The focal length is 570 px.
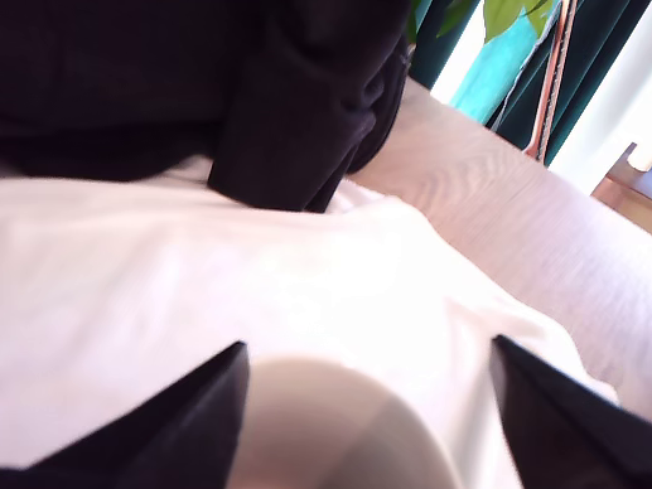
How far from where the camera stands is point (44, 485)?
6.6cm

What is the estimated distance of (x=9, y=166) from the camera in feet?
1.137

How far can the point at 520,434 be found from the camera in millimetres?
114

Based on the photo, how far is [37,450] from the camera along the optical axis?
23.3cm

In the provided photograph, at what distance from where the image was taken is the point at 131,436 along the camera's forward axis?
0.092 metres

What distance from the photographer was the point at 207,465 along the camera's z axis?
10.9 cm

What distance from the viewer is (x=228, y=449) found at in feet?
0.394

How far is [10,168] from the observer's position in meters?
0.347

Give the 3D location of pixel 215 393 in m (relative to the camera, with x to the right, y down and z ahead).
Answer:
(-0.021, 0.028, 0.111)

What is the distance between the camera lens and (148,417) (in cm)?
9.8
